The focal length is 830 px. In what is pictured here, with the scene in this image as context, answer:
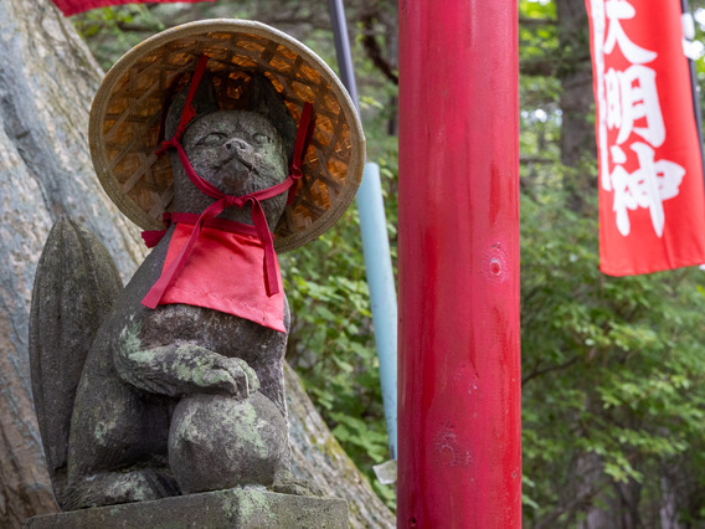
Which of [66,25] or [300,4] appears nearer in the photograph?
[66,25]

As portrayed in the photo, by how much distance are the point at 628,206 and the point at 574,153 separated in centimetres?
444

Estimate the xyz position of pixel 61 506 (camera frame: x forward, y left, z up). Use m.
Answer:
(2.13, 0.74, -0.61)

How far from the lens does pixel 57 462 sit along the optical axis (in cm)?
229

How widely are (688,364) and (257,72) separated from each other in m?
5.72

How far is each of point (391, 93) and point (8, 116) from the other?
425 centimetres

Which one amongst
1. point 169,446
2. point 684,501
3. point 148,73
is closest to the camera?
point 169,446

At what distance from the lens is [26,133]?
379 centimetres

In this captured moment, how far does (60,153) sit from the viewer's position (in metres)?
3.81

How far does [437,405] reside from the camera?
7.14ft

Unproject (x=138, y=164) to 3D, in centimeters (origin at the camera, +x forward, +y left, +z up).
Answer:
(246, 63, 29)

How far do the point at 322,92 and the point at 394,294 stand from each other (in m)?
1.32

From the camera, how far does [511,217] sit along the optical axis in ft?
7.49

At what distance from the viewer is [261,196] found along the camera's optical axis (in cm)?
224

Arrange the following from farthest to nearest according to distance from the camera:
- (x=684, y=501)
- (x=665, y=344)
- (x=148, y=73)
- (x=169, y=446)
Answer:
(x=684, y=501) > (x=665, y=344) > (x=148, y=73) > (x=169, y=446)

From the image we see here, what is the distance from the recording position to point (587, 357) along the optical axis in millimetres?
7172

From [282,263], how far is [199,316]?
2.79 m

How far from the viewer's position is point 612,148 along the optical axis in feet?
14.7

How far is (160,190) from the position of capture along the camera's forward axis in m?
2.50

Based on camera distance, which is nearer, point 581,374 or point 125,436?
point 125,436

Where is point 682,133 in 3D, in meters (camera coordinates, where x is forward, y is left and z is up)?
(4.41, -1.75, 0.69)

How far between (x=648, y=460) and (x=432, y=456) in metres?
8.58

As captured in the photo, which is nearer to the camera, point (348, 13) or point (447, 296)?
point (447, 296)
